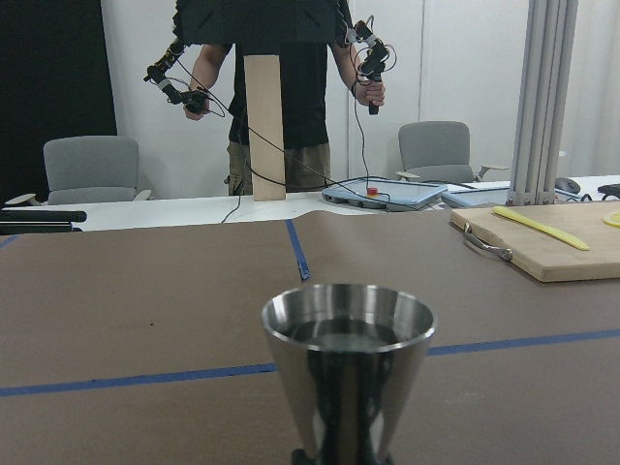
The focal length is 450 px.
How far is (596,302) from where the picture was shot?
0.41 metres

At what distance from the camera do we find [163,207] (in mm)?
1256

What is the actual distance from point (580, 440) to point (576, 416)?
0.02 metres

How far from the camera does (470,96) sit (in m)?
2.64

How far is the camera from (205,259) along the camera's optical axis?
1.798ft

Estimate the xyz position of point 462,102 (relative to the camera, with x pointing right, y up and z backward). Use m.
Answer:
(0.891, 0.779, -2.641)

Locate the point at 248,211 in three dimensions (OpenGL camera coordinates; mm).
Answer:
(-165, 62, -1196)

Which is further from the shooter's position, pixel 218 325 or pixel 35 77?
pixel 35 77

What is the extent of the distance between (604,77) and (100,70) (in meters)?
2.59

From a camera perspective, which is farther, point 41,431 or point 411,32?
point 411,32

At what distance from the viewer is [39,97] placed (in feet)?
7.14

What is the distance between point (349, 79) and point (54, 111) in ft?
5.06

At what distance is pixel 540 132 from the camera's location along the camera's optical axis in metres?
0.69

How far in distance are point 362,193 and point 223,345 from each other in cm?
89.9

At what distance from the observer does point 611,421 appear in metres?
0.26

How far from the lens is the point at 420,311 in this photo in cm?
21.7

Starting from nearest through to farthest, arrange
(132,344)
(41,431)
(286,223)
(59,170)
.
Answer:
(41,431)
(132,344)
(286,223)
(59,170)

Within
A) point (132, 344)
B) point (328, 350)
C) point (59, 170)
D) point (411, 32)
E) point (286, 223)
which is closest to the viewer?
point (328, 350)

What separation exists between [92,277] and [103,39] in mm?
2087

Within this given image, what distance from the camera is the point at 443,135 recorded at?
2512mm

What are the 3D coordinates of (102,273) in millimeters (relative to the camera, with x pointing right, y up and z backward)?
(-237, -44, -512)

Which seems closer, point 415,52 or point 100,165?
point 100,165

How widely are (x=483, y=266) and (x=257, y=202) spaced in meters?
0.86
